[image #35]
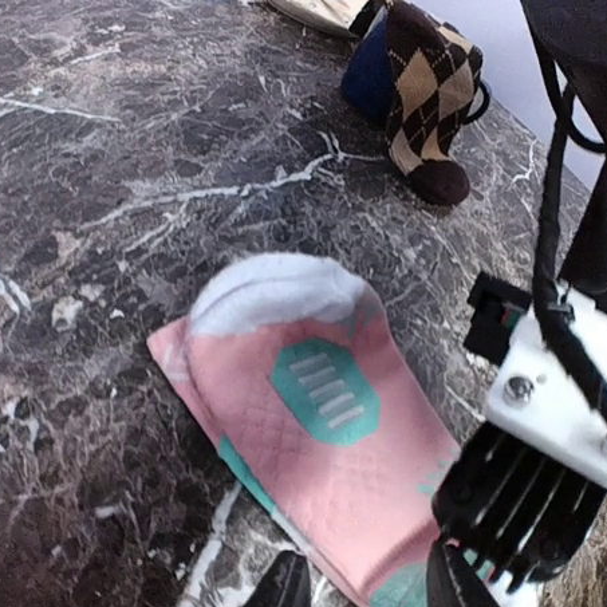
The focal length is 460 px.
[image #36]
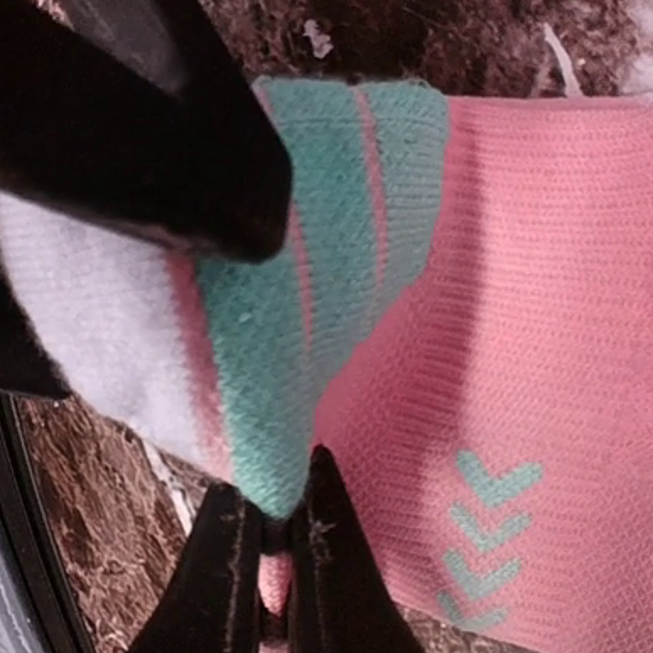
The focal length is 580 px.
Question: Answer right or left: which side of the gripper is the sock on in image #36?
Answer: right

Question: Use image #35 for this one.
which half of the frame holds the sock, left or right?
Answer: right

